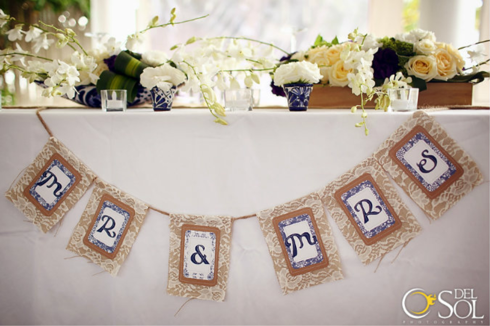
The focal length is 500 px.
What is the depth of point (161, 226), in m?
1.102
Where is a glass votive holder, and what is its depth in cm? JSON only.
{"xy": [403, 99], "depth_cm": 106.6}
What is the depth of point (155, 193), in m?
1.096
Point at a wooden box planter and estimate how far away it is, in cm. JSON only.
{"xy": [424, 97], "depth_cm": 125.4}
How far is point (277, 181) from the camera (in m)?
1.056
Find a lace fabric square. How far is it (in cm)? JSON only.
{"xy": [369, 211], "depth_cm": 104.6}
